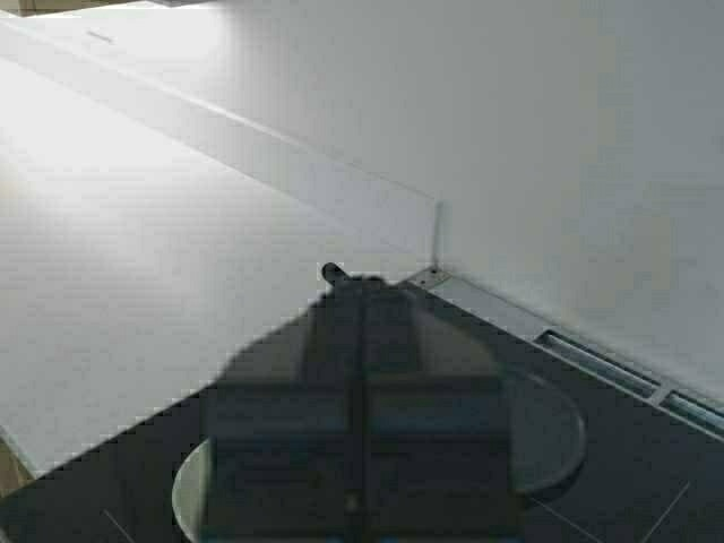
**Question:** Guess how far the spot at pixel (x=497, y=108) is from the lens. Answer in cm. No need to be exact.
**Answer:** 78 centimetres

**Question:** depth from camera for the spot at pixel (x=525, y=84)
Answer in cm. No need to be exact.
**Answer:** 75 centimetres

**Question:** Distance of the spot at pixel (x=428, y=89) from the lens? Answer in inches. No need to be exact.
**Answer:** 33 inches

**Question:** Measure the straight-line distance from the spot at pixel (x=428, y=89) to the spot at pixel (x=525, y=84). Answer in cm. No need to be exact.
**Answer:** 13 centimetres

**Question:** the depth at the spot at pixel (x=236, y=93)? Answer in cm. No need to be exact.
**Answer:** 110 centimetres

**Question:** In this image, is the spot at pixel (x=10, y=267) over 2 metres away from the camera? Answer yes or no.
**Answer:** no

